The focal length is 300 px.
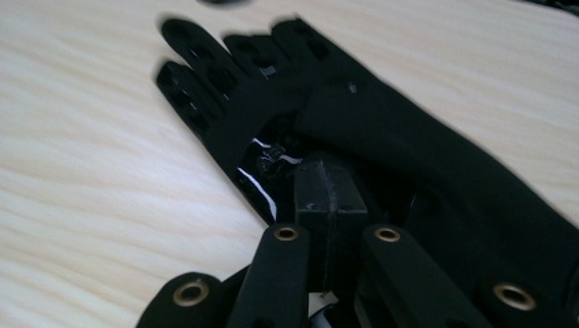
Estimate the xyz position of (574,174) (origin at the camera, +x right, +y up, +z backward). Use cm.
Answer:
(13.4, -0.4, -13.8)

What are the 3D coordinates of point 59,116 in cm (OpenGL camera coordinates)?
(-11.9, 2.5, -15.2)

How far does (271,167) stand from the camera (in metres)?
0.115

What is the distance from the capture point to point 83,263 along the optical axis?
116mm

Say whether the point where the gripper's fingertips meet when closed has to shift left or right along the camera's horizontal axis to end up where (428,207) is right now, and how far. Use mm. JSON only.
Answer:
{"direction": "right", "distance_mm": 45}

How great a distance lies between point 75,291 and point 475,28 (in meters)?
0.263

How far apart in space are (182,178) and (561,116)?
197 millimetres

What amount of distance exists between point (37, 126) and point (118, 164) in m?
0.052

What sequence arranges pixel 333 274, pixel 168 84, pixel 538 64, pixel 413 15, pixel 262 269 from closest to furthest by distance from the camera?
1. pixel 262 269
2. pixel 333 274
3. pixel 168 84
4. pixel 538 64
5. pixel 413 15

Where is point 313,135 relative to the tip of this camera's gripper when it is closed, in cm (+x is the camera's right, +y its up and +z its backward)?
(0.1, 2.0, -1.2)

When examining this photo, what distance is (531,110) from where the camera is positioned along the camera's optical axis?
15.9 centimetres

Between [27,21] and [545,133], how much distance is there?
31.3 centimetres

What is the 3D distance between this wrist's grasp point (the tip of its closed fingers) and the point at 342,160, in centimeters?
1.9

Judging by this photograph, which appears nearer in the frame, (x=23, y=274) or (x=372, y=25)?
(x=23, y=274)

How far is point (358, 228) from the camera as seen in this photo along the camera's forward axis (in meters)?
0.078

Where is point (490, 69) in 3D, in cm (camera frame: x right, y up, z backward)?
(12.1, 5.7, -17.6)

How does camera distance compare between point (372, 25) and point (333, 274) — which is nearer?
point (333, 274)

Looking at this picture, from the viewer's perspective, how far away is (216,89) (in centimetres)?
14.7

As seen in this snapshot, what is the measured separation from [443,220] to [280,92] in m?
0.091

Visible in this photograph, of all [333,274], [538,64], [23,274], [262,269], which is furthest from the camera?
[538,64]

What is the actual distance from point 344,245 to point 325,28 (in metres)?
0.160

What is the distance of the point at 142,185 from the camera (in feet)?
0.437

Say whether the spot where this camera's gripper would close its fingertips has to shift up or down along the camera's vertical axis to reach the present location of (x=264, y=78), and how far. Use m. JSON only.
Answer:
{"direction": "up", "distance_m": 0.053}

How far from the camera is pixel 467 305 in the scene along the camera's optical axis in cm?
5.0

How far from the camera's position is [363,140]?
125 mm

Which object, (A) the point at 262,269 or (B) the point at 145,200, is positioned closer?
(A) the point at 262,269

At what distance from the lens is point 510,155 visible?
5.68 inches
